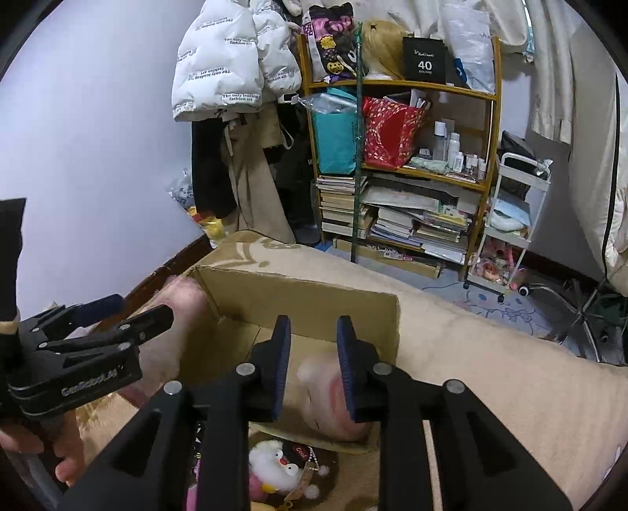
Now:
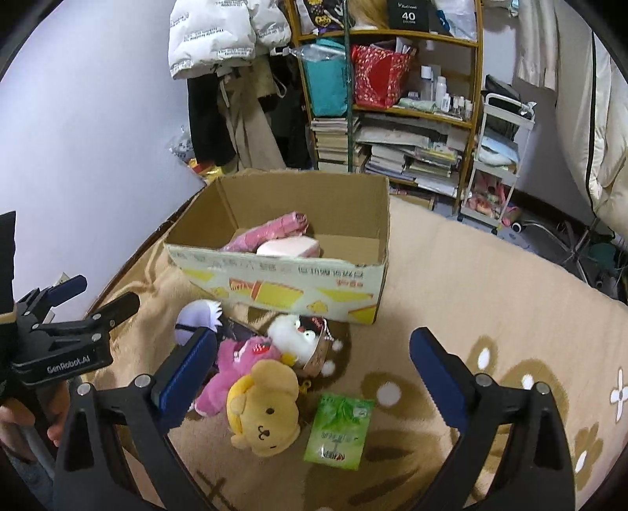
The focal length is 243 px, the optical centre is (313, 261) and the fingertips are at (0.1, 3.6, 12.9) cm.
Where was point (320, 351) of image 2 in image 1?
[304, 481]
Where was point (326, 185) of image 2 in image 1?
[325, 297]
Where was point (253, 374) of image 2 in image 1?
out of view
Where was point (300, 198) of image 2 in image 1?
[294, 305]
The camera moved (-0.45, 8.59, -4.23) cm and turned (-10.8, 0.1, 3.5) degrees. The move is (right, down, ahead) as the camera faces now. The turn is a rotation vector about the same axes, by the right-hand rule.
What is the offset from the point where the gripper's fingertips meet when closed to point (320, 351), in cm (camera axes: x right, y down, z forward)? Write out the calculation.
In image 1: (304, 481)
Lens distortion: too large to triangulate
Depth ≈ 24.5 cm
Right of the camera ≈ 0.8 cm
Down from the camera ≈ 9.6 cm
From the fingertips = (right, down, depth) - fingertips = (0.8, 9.6, 24.5) - (0.1, 3.6, 12.9) = (0.7, 6.0, 11.6) cm
Is that point where the fingertips would close? no
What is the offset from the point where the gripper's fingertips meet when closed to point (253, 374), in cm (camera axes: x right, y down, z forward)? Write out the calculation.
In image 1: out of view, so can't triangulate
Depth ≈ 18.1 cm
Right of the camera ≈ -5.0 cm
Down from the camera ≈ 9.4 cm
From the fingertips = (right, down, depth) - fingertips = (-5.0, 9.4, 18.1) - (0.1, 3.6, 12.9) = (-5.1, 5.8, 5.2) cm
Is that point where the fingertips would close? no
